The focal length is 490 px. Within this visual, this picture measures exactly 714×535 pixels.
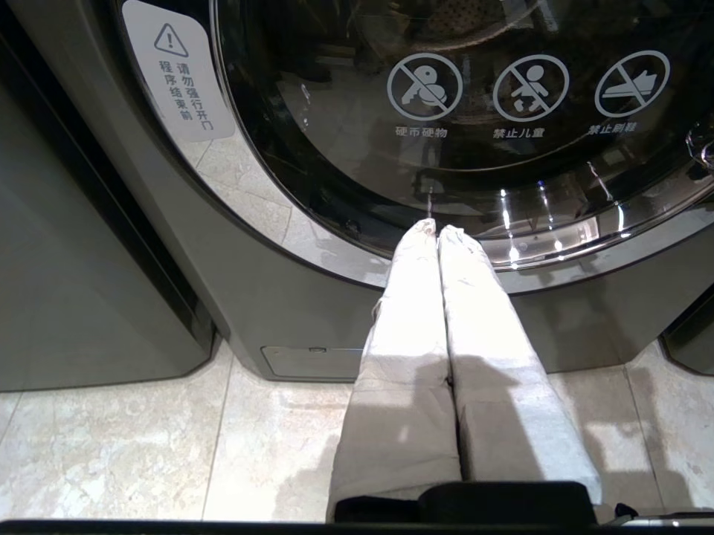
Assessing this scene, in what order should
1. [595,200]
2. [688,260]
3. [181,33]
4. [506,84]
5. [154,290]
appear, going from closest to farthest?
1. [181,33]
2. [506,84]
3. [595,200]
4. [688,260]
5. [154,290]

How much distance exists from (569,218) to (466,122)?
16.7 cm

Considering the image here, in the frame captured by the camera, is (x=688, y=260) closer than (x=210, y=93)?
No

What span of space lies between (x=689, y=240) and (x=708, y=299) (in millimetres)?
263

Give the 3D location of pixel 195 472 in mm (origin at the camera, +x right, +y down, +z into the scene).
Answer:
(-243, 312, 752)

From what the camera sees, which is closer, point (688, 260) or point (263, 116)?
point (263, 116)

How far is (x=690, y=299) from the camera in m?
0.59

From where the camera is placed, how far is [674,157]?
39.9 centimetres

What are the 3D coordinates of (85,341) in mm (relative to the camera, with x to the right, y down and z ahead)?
(-365, 100, 683)

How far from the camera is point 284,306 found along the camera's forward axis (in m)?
0.58

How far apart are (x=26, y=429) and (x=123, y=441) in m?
0.16

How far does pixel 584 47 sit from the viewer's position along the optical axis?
1.021 ft

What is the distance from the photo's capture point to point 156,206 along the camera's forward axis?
0.46 meters

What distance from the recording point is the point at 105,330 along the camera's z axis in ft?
2.17

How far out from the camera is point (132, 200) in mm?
548

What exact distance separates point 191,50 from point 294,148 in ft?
0.34

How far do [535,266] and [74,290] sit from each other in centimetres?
51.1

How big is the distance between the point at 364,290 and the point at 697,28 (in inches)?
14.51

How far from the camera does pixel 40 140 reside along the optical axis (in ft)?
1.41

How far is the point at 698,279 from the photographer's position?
0.55 m

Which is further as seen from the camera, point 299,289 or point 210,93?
point 299,289

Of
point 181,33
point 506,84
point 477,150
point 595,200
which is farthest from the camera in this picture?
point 595,200

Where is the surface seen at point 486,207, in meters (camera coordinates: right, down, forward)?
(0.122, -0.056, 0.449)
